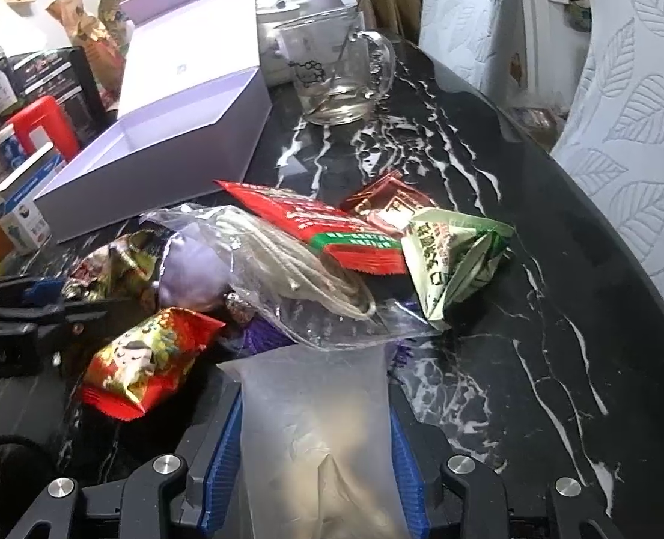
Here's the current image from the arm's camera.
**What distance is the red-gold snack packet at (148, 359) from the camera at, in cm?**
12.7 cm

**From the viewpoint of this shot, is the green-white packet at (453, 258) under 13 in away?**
yes

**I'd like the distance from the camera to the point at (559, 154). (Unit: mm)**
476 mm

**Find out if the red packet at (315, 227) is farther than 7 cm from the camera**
yes

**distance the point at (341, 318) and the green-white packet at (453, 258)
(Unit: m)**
0.052 m

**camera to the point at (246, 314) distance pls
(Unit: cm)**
16.2 cm

